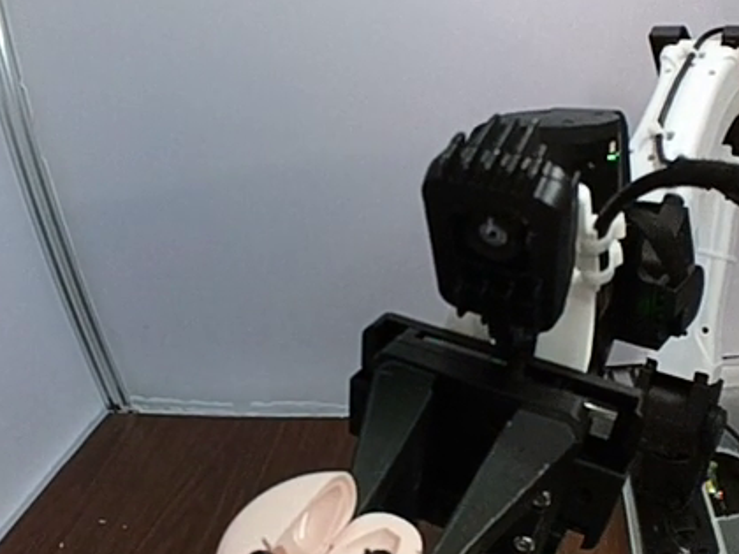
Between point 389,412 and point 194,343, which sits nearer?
point 389,412

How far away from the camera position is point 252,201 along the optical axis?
2.323 ft

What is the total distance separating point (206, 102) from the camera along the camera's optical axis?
666 millimetres

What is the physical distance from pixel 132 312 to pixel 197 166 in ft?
0.850

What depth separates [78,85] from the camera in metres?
0.686

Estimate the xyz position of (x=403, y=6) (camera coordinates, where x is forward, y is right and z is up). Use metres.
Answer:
(0.582, 0.040, 0.285)

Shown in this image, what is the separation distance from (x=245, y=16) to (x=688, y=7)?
0.487m

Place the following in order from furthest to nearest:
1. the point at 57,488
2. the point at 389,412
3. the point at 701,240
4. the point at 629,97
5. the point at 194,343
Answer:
the point at 194,343, the point at 57,488, the point at 629,97, the point at 701,240, the point at 389,412

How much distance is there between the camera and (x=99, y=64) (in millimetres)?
670

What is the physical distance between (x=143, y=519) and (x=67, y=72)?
577 millimetres

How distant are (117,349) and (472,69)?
2.151 feet

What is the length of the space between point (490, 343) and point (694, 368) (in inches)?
13.22

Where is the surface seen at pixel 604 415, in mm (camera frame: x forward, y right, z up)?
(172, 74, -43)

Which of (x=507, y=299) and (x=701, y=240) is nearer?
(x=507, y=299)

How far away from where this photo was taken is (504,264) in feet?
0.473

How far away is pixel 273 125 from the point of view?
0.663 meters

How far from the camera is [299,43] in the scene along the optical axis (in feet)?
2.028

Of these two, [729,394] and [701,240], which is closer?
[701,240]

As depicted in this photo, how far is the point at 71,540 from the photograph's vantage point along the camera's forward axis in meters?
0.580

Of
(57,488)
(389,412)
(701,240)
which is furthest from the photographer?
(57,488)

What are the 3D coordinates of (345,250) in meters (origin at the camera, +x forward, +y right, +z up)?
(0.711, -0.029, 0.032)

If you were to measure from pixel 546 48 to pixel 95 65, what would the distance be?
0.546 metres

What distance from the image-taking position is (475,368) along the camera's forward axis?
18.2 centimetres
